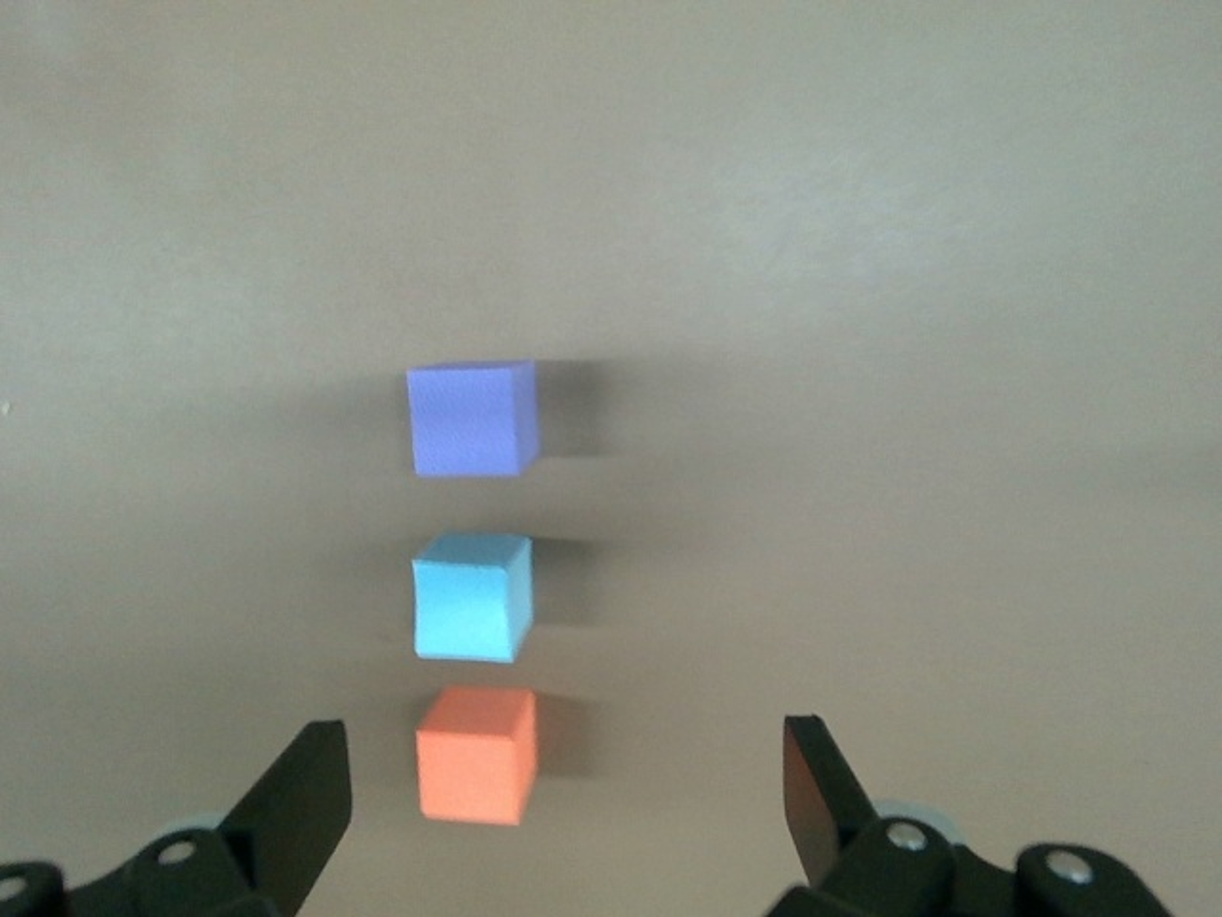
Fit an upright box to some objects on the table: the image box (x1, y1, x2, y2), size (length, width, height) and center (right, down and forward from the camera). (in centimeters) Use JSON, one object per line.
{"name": "purple-blue cube", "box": [407, 361, 540, 476], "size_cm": [6.5, 6.2, 6.2], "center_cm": [-7.6, -2.7, 44.0]}
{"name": "light blue cube", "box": [412, 533, 533, 663], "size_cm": [6.2, 6.2, 6.5], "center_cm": [-8.1, 8.2, 46.4]}
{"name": "orange cube", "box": [416, 686, 538, 825], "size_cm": [6.8, 6.5, 6.1], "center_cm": [-8.4, 19.3, 49.2]}

